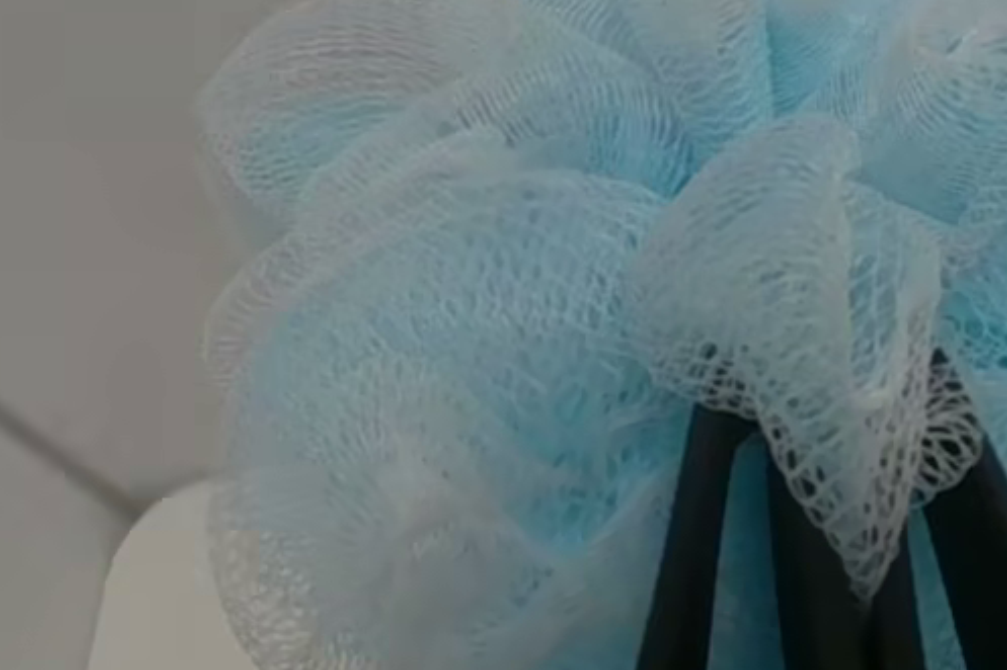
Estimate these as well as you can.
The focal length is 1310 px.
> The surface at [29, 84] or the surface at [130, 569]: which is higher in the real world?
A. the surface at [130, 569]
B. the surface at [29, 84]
B
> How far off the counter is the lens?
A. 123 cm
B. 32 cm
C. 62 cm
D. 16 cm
B
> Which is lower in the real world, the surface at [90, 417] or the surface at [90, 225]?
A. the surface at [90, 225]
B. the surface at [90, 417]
B
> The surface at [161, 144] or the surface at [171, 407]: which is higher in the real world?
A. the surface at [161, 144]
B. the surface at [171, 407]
A
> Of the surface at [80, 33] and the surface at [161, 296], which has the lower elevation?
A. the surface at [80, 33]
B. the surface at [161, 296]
B
